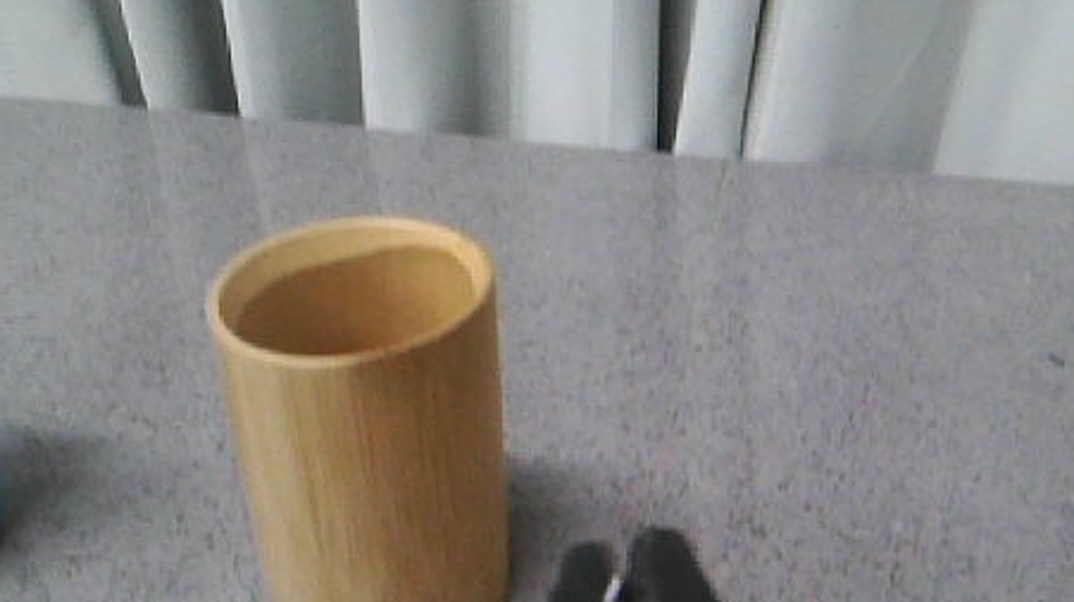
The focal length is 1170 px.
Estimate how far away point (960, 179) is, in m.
0.69
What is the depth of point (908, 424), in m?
0.49
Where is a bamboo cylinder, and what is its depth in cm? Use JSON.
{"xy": [365, 446], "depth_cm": 31.6}
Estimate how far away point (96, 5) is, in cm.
74.9
